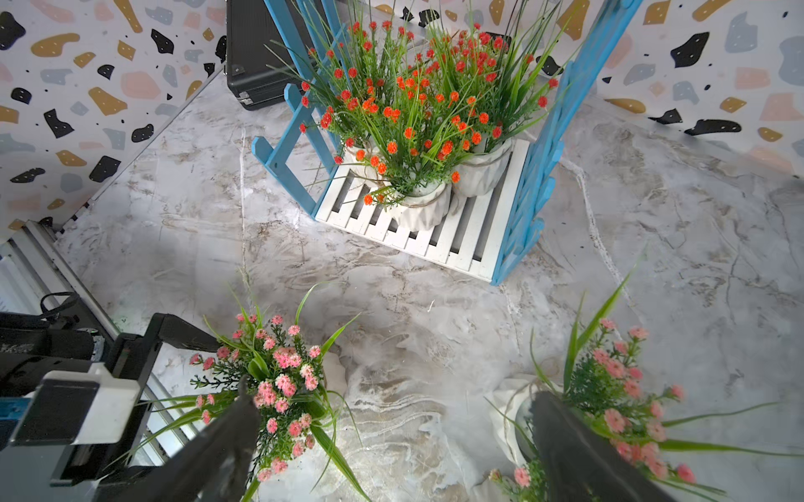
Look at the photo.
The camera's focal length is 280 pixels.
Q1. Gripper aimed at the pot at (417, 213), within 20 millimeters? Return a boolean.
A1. False

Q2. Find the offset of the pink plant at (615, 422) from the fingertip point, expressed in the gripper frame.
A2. 123 millimeters right, then 65 millimeters down, then 40 millimeters forward.

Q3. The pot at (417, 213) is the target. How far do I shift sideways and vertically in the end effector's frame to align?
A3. 24 millimeters right, then 33 millimeters down.

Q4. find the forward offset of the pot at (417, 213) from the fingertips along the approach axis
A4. 274 millimeters.

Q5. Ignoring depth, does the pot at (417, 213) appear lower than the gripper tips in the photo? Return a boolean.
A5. False.

